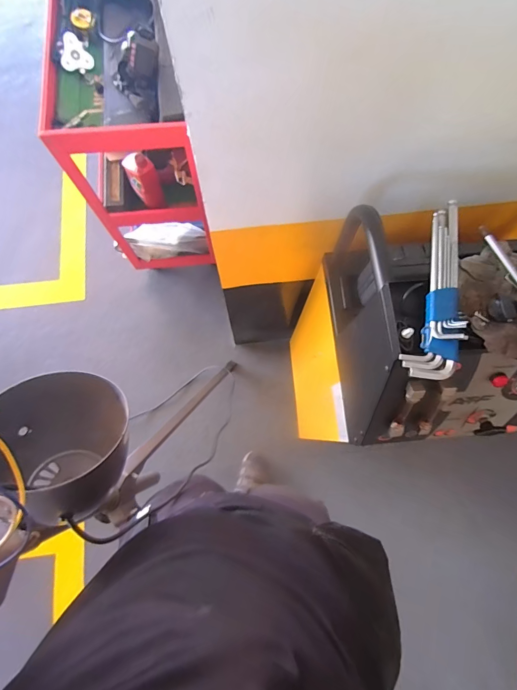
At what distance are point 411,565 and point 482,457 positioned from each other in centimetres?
48.0

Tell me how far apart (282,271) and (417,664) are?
4.494 feet

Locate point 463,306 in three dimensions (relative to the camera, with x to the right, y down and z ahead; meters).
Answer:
(0.244, -0.046, 0.411)

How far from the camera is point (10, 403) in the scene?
1.294ft

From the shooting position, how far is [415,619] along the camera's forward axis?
1.21 metres

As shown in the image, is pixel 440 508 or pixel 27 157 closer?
pixel 440 508

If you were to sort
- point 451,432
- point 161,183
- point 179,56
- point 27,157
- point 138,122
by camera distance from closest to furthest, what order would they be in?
point 179,56
point 451,432
point 138,122
point 161,183
point 27,157

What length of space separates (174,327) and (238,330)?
31.6cm

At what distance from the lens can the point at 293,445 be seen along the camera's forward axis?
4.408 ft

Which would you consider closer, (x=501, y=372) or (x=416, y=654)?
(x=501, y=372)

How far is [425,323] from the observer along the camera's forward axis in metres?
0.39

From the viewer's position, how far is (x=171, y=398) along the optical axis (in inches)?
52.42

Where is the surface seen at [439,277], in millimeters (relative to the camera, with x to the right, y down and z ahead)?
(209, -78, 397)

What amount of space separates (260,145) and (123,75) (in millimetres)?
553

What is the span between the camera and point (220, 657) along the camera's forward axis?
24.3 cm

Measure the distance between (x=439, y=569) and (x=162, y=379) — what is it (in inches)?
48.73

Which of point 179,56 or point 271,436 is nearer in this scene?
point 179,56

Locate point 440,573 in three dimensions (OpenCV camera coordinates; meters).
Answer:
(0.647, 0.811, 1.227)

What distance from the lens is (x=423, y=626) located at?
118.9cm

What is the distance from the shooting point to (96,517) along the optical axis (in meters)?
0.67

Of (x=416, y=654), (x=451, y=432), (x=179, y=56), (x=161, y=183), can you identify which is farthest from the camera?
(x=416, y=654)

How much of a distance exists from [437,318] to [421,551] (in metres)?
1.27

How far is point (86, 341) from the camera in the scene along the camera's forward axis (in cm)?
144.7
